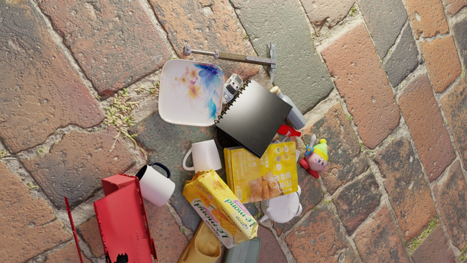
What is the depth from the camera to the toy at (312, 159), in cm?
119.2
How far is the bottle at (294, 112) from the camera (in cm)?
112.4
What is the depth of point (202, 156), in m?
0.96
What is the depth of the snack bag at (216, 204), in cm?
94.5
